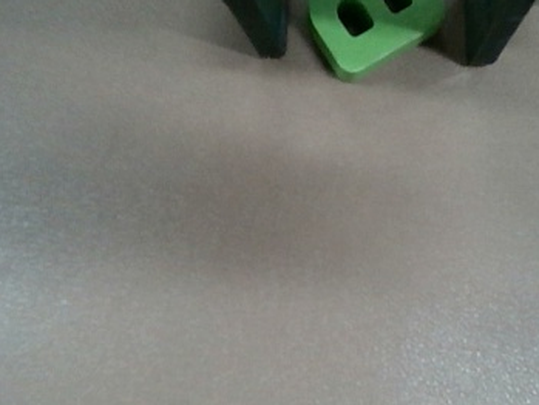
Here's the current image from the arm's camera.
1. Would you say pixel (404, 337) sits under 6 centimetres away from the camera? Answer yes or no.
no
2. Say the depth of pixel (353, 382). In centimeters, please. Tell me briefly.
Its depth is about 14.1 centimetres.
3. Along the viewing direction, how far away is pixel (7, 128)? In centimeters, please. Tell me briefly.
Around 15.5 centimetres.
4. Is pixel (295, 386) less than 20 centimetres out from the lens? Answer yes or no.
yes
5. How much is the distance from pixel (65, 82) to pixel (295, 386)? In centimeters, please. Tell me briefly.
approx 9.4 centimetres
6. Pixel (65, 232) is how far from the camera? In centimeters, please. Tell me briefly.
I'd say 15.0 centimetres.
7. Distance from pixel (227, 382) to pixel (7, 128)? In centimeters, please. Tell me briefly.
approx 8.2 centimetres
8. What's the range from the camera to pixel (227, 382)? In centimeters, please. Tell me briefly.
14.3 centimetres, roughly.
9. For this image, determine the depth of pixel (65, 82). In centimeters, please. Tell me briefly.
15.6 centimetres or so.
